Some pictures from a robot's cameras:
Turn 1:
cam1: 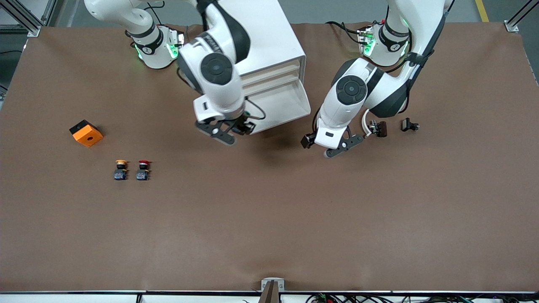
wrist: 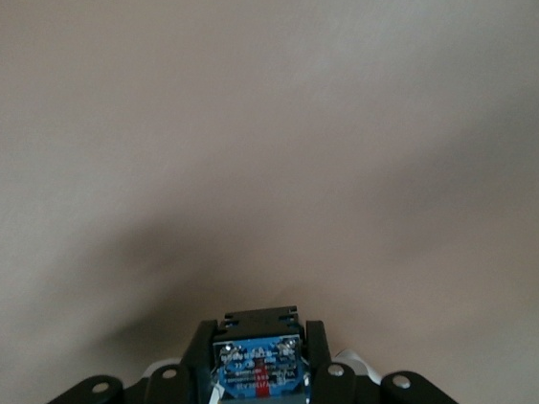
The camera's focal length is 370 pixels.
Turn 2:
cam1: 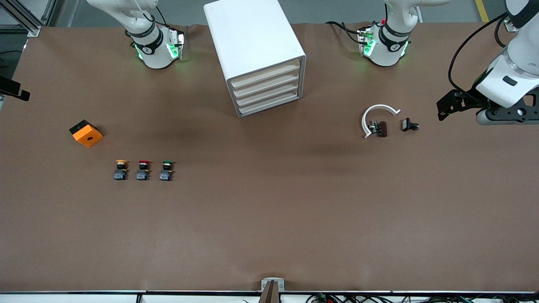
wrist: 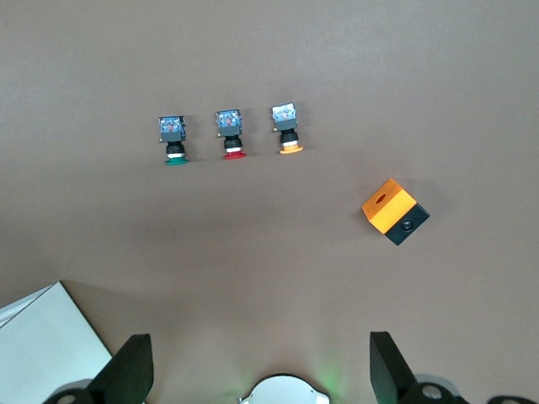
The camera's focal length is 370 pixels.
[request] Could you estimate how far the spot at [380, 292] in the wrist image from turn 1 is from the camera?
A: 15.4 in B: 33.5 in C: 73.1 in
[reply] A
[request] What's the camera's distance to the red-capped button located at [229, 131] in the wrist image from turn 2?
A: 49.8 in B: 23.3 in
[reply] B
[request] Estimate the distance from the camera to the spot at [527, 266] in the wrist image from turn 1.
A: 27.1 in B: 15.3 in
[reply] B
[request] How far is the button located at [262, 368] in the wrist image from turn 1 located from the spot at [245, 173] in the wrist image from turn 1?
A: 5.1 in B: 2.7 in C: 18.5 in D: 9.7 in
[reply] D
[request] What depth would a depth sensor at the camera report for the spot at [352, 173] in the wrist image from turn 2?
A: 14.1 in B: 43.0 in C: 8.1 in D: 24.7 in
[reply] D
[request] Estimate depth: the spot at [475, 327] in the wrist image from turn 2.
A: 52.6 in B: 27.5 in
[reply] B
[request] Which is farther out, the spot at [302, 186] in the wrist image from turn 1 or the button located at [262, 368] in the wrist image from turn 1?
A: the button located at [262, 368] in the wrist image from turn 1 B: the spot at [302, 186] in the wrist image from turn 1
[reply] B
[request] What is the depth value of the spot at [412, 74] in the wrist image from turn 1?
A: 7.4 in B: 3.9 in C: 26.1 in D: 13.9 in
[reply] D
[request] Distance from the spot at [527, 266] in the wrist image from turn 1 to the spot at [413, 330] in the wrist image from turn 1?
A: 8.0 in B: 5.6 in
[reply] B
